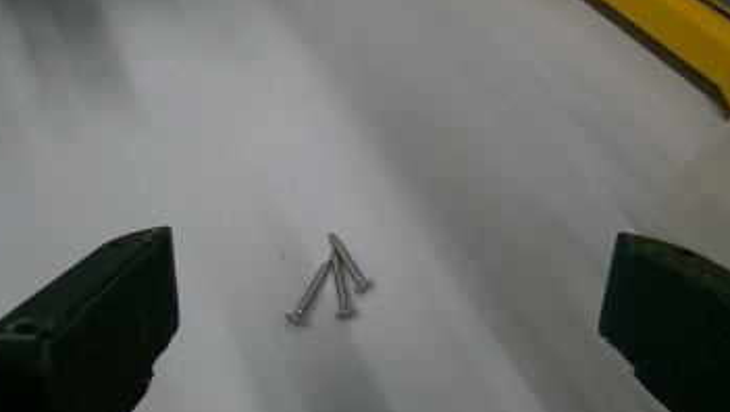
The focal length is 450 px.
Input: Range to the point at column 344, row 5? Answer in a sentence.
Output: That's 0.218 m.
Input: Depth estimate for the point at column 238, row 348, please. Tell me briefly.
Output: Approximately 0.141 m.
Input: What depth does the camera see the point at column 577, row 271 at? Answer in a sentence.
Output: It's about 0.152 m away.
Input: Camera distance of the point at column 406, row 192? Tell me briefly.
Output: 0.167 m, roughly.
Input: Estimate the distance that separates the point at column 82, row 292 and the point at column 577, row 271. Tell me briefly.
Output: Approximately 0.143 m.
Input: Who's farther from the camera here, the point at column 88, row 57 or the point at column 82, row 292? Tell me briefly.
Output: The point at column 88, row 57, I'd say.
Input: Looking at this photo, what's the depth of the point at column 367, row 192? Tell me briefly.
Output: Maybe 0.168 m.
